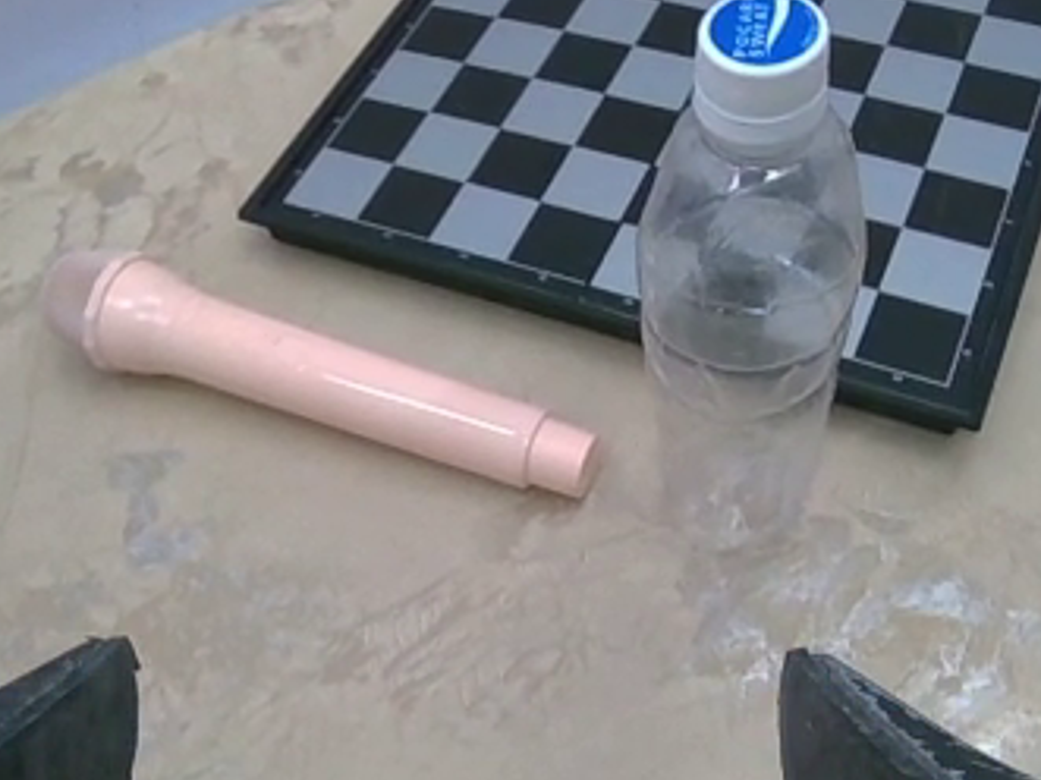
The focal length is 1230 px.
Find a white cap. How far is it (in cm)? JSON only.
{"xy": [765, 36], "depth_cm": 27.4}
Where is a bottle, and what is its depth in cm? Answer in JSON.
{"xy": [750, 237], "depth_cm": 30.5}
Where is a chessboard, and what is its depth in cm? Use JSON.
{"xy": [479, 158], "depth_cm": 53.3}
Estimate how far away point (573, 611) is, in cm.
43.3
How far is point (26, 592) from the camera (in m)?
0.46
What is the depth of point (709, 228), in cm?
30.6
